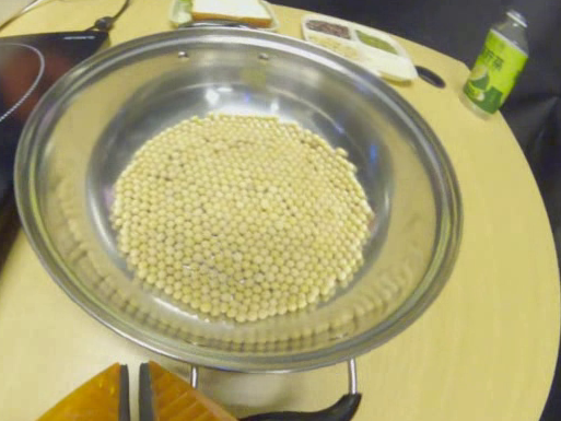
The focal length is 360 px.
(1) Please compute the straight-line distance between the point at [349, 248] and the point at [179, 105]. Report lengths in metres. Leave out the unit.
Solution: 0.181
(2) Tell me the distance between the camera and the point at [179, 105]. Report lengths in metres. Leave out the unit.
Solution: 0.271
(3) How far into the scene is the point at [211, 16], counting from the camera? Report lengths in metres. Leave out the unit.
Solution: 0.404
